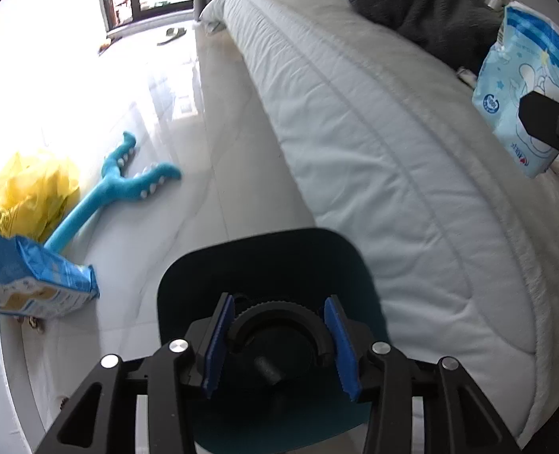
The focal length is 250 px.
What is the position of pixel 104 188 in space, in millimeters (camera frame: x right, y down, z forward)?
(-456, -106, 513)

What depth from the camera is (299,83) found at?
0.305m

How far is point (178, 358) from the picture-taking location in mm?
67

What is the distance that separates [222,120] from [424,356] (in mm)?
784

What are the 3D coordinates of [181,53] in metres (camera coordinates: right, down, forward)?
(-0.496, -0.898, 0.946)

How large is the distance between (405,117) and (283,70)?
24.9cm

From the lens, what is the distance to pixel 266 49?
0.391 metres

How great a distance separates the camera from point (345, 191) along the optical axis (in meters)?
0.266

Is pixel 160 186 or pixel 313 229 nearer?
pixel 313 229

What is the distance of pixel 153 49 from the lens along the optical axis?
979 mm

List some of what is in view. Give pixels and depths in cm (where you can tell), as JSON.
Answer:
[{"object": "blue plush toy", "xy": [122, 186], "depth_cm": 53.0}, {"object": "white mattress", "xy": [380, 154], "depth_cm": 20.9}, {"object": "crumpled yellow plastic bag", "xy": [30, 190]}, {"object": "pack", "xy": [531, 83]}, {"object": "dark teal bin", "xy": [345, 261], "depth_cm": 27.8}, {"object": "blue snack packet", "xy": [23, 285]}]

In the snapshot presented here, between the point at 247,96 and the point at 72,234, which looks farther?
the point at 247,96

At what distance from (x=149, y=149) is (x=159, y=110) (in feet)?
0.666

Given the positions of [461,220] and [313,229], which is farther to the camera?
[313,229]

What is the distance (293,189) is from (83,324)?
0.638 metres

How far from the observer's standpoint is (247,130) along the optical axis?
0.708 metres

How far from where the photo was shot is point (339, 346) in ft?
0.291

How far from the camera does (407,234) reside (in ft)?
0.624
